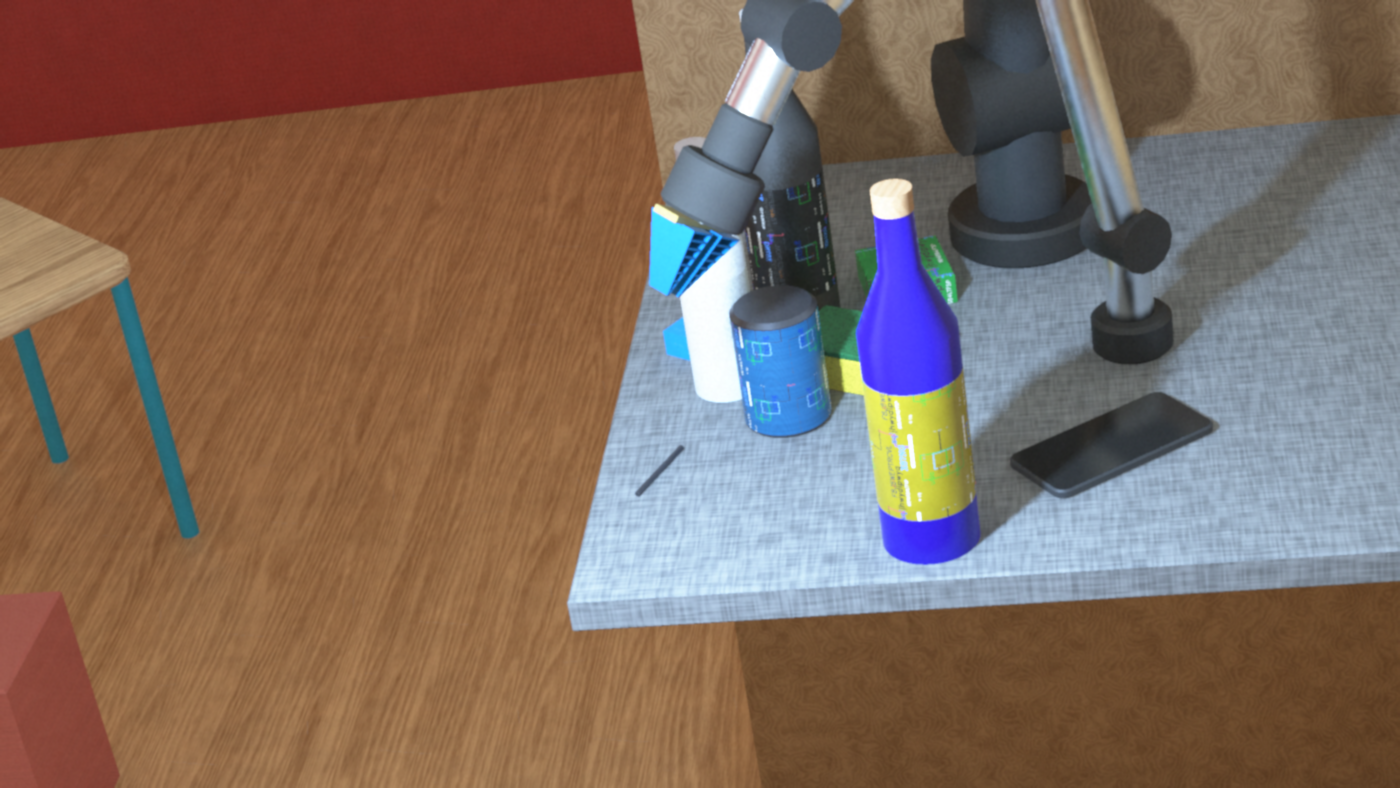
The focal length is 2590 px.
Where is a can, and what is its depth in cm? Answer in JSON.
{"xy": [780, 361], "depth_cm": 212.8}
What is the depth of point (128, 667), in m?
3.58
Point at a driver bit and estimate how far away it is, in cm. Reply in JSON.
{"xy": [659, 470], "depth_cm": 214.4}
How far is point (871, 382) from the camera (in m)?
1.91
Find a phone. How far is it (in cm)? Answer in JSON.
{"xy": [1110, 444], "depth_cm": 207.2}
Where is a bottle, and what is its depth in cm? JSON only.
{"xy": [915, 396], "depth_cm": 190.1}
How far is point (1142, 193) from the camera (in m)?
2.47
